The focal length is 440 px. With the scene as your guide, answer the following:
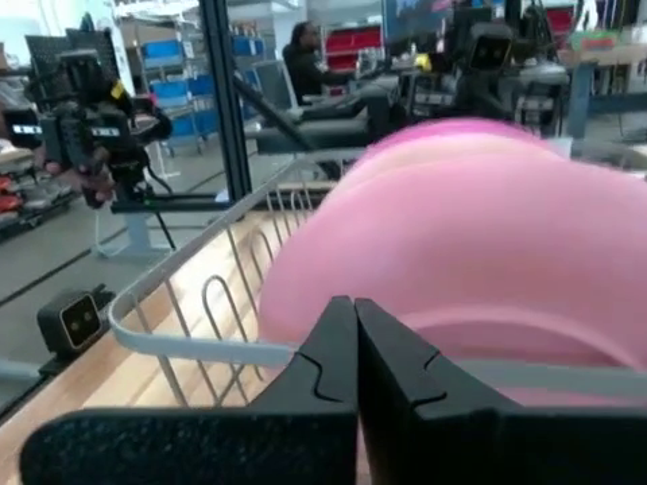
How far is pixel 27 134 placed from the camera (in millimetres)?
601

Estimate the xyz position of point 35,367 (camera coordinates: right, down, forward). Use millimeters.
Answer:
(-1144, 496, 1704)

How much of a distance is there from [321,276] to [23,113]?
2.068ft

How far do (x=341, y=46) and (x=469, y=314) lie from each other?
4.64 meters

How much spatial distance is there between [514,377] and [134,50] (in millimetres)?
5628

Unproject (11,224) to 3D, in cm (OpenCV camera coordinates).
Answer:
(-241.4, -14.0, 332.3)

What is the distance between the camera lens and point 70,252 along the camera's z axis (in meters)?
2.90

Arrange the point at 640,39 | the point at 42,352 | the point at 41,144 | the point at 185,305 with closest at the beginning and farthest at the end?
the point at 185,305, the point at 41,144, the point at 42,352, the point at 640,39

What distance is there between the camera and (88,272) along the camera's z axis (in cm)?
261.0

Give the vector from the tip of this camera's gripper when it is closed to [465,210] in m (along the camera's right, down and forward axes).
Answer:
(0.039, -0.030, 0.040)

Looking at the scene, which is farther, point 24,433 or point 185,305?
point 185,305

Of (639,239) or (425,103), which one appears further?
(425,103)

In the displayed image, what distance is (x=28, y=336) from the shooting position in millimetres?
2003

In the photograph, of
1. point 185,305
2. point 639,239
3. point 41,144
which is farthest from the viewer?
point 41,144

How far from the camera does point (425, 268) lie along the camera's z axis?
14.6 centimetres

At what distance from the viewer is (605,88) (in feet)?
9.99

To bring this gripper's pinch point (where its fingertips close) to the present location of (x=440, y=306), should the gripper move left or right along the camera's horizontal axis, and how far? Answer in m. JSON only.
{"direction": "right", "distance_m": 0.029}

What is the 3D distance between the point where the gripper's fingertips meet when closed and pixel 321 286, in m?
0.05

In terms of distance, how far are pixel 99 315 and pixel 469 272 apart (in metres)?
0.42

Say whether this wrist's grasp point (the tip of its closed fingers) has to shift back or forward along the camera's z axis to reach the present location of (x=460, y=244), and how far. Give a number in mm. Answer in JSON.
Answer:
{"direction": "forward", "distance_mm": 37}

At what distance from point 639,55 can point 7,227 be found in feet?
14.22

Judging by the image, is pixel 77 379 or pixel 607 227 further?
pixel 77 379

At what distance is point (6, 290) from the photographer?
8.018ft

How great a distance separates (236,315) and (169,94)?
5429mm

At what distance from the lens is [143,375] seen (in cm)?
37.9

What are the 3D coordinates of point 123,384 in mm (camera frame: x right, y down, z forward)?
(-173, 123, 372)

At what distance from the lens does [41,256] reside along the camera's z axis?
2.90 meters
